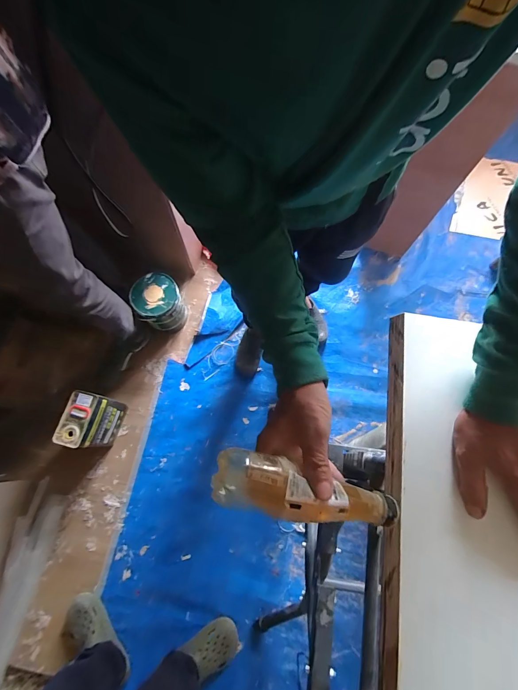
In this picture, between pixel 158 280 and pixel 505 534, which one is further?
pixel 158 280

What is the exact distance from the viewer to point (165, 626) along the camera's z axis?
1048 millimetres

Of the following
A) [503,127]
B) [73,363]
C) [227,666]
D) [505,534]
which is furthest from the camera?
[73,363]

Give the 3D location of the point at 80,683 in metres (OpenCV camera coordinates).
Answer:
(-0.471, 0.892, 0.827)

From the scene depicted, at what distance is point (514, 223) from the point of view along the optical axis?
11.81 inches

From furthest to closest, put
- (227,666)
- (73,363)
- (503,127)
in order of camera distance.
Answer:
(73,363), (227,666), (503,127)

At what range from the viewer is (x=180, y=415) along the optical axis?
1.267 meters

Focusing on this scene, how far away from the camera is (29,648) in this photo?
1047 millimetres

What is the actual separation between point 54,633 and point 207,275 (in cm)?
141.3

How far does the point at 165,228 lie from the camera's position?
1353 mm

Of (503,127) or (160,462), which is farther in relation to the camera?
(160,462)

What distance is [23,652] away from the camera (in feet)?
3.407

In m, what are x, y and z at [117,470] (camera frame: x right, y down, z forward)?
(-0.556, 0.493, 1.228)

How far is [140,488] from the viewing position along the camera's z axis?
1190 mm

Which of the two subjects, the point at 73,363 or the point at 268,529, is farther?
the point at 73,363

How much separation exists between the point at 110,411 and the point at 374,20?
121.6 centimetres

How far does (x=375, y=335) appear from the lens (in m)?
1.390

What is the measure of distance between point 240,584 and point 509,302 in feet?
3.997

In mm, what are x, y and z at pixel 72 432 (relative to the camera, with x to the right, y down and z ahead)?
(-612, 287, 1019)

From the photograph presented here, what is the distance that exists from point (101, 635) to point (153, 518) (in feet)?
1.125

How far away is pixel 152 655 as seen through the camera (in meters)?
1.023

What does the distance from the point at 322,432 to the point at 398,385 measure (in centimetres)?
13.8

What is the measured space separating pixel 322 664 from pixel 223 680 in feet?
2.380
